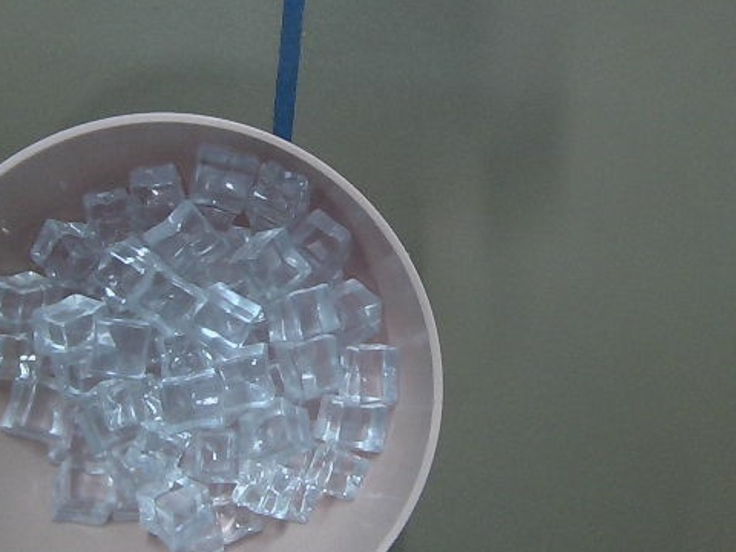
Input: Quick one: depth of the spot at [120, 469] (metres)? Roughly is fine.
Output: 0.31
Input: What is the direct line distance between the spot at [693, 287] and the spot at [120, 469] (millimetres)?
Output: 291
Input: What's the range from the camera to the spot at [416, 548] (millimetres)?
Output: 367
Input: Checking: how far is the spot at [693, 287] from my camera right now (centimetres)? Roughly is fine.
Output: 37
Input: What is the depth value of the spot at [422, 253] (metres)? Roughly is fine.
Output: 0.36
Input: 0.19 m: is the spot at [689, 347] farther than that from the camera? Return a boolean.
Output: True
